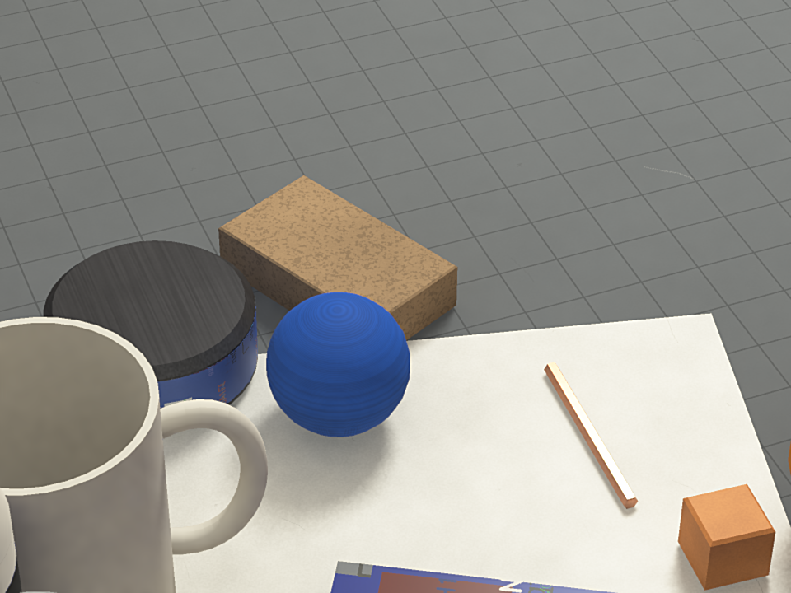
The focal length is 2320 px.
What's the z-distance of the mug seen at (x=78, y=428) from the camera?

~845 millimetres.

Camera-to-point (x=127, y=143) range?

~1067 millimetres.

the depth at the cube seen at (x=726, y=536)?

~843 millimetres.

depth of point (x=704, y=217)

~1027 millimetres.

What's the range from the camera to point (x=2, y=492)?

~724 millimetres.

